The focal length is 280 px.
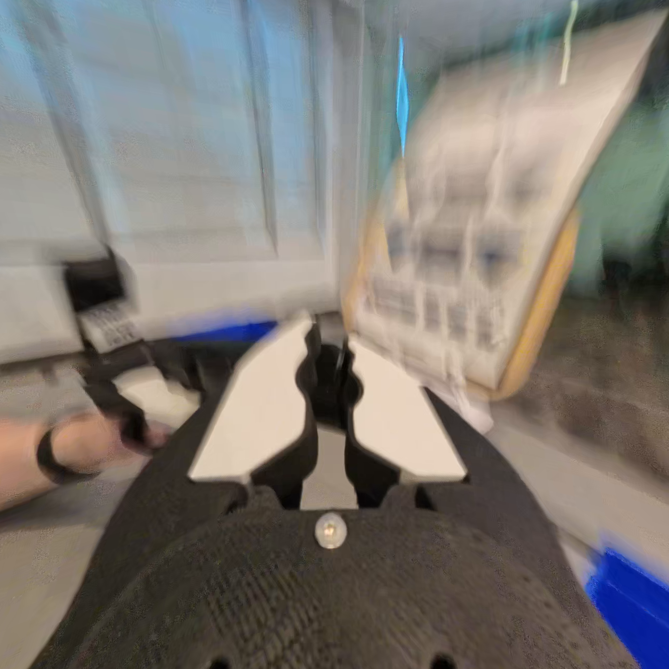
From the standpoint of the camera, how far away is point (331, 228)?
3.048 metres

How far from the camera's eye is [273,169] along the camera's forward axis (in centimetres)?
249.8

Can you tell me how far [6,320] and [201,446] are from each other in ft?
7.866

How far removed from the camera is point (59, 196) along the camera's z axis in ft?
5.581

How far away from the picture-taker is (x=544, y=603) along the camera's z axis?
4.2 centimetres

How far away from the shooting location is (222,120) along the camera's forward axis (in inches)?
84.83

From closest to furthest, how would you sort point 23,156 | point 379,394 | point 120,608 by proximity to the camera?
point 120,608, point 379,394, point 23,156

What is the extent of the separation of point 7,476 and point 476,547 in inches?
15.96

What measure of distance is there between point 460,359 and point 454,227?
0.624 feet

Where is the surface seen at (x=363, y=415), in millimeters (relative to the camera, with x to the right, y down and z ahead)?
(9, 24, 83)

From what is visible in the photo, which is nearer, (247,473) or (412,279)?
(247,473)

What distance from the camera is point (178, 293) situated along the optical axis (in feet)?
7.480

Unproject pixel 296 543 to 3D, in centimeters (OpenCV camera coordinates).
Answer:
(-0.7, 3.6, 4.9)

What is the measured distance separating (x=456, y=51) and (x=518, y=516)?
4.203 metres

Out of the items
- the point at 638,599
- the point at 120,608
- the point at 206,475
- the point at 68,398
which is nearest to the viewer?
the point at 120,608

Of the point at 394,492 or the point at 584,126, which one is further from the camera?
the point at 584,126

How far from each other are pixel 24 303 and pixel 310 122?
254.0cm

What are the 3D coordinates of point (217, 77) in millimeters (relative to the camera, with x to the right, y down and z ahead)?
(-856, -1885, 2056)

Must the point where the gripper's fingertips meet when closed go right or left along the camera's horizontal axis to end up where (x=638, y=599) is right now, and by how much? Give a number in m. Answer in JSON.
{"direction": "right", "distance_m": 0.226}

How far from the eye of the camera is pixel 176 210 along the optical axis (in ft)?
6.984

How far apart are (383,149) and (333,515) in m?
3.580

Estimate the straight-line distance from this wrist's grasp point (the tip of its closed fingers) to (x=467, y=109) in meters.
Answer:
0.485

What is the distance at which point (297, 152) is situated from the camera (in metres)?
2.582

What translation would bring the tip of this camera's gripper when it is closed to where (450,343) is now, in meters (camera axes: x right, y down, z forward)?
(0.165, 0.019, 0.251)

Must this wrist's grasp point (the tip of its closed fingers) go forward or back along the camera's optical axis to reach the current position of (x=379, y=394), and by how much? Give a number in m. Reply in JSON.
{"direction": "back", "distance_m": 0.061}

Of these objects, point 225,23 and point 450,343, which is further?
point 225,23

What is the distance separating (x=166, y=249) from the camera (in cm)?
214.7
